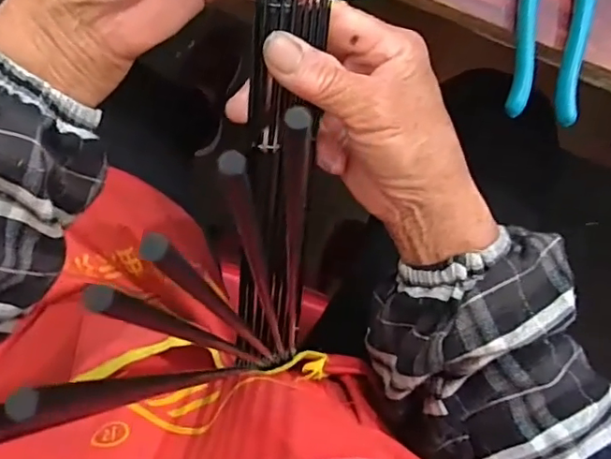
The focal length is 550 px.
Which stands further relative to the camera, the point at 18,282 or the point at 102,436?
the point at 18,282

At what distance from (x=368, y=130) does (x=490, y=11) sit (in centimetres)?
12.4

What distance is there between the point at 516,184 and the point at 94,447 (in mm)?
411

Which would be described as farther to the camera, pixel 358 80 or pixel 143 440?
pixel 358 80

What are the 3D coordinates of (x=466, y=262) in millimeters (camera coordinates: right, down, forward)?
(79, 16, 271)

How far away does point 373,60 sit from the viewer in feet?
0.868

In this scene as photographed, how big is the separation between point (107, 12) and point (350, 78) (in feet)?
0.358

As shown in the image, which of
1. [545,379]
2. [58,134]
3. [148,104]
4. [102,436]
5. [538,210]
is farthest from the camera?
[148,104]

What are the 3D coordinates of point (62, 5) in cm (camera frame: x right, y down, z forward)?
(-10.1, -9.3, 22.2)

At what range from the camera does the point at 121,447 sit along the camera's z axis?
0.196 meters

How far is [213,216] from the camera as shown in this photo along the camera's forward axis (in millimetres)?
715

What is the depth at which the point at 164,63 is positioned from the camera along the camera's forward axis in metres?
0.620

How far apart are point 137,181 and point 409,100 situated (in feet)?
0.949

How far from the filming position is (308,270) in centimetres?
86.3

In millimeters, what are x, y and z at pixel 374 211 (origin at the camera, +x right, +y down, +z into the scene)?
(36, -10, 288)

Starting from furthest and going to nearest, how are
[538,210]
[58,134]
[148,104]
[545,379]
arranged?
[148,104] → [538,210] → [545,379] → [58,134]

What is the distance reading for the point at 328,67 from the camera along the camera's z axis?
247 mm

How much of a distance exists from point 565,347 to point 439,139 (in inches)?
4.95

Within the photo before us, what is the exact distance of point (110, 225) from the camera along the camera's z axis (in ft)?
1.409

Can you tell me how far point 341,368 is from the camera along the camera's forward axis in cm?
36.7

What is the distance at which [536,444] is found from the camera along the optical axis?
0.887ft
